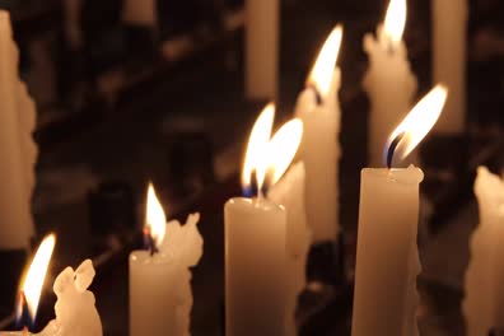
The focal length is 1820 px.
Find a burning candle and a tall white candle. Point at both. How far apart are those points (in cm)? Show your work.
Burning candle: pixel (321, 140), depth ≈ 88.7 cm
Tall white candle: pixel (3, 129), depth ≈ 89.3 cm
Difference across the image ≈ 15.5 cm
Depth difference = 89.3 - 88.7 = 0.6 cm
Distance = sqrt(difference across the image^2 + depth difference^2) = sqrt(15.5^2 + 0.6^2) = 15.5 cm
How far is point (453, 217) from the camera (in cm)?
101.0
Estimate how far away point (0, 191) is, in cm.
90.3
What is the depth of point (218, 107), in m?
1.147
